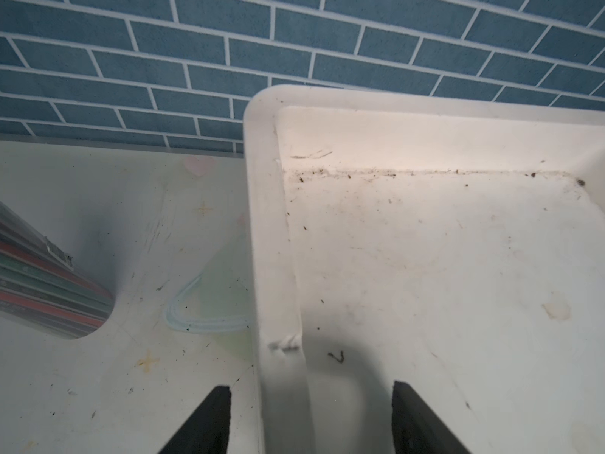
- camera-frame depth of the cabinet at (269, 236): 0.096 metres
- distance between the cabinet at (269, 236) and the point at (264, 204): 0.014 metres
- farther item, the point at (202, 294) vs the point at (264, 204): the point at (202, 294)
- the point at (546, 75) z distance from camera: 0.423 metres
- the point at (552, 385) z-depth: 0.105 metres
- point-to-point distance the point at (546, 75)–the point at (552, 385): 0.526 metres
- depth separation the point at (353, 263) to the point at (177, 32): 0.234 metres
